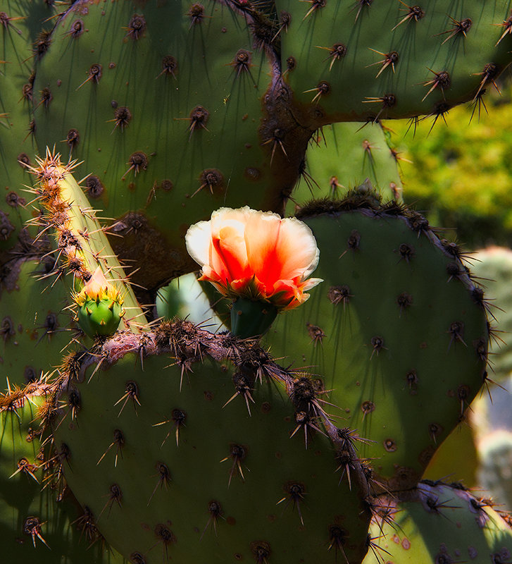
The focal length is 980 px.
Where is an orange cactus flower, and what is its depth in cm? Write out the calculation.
Pixel: (256, 255)
Edge pixels: (186, 234), (320, 279)
Size in pixels = sqrt((320 - 186)**2 + (279 - 234)**2) = 141 px
Actual size ~ 6.7 cm
Depth = focal length * actual size / size in pixels = 980 * 6.7 / 141 = 46.6 cm
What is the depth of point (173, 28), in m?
0.62
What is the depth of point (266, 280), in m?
0.47
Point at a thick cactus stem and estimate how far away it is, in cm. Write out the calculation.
Pixel: (84, 250)
Edge pixels: (46, 150), (117, 326)
Size in pixels = sqrt((117 - 46)**2 + (326 - 150)**2) = 190 px
Actual size ~ 10.4 cm
Depth = focal length * actual size / size in pixels = 980 * 10.4 / 190 = 53.6 cm
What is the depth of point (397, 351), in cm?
61.8
